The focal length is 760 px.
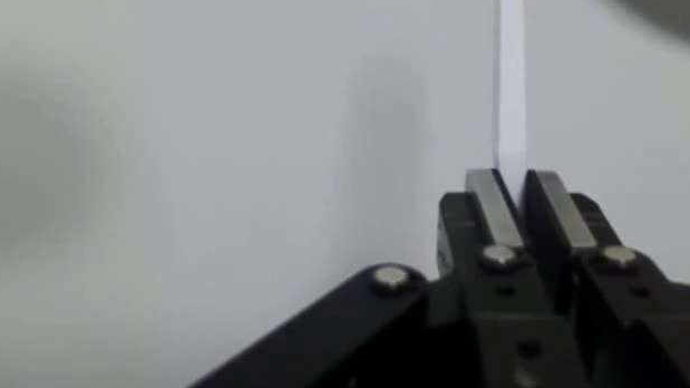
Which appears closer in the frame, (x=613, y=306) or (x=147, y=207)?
(x=613, y=306)

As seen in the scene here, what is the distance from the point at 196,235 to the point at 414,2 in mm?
124

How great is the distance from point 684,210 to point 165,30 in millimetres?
206

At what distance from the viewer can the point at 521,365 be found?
93 millimetres

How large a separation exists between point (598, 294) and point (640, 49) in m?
0.177

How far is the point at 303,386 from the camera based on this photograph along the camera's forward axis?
97mm

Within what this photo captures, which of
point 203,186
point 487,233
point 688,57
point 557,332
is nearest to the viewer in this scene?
point 557,332

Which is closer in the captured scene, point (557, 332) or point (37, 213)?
point (557, 332)

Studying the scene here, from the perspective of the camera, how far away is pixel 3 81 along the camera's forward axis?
11.16 inches

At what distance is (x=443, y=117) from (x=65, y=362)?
18.7 cm

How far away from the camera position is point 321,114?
0.282m

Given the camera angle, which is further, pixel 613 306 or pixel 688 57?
pixel 688 57

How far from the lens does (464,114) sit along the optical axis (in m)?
0.280

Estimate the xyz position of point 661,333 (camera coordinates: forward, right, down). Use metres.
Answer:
(0.100, 0.041, 0.018)

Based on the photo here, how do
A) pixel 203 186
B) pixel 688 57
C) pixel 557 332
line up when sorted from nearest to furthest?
1. pixel 557 332
2. pixel 688 57
3. pixel 203 186

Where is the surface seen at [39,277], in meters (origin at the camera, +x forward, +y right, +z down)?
(0.313, -0.122, 0.033)

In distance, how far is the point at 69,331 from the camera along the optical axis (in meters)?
0.322

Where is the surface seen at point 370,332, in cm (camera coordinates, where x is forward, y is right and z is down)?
(10.7, 0.4, 1.9)

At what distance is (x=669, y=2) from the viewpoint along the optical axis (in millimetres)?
261

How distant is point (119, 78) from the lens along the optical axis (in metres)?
0.281

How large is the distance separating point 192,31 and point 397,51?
0.074 m

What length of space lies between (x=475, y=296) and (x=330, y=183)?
0.180m

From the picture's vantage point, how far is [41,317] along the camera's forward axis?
12.60 inches
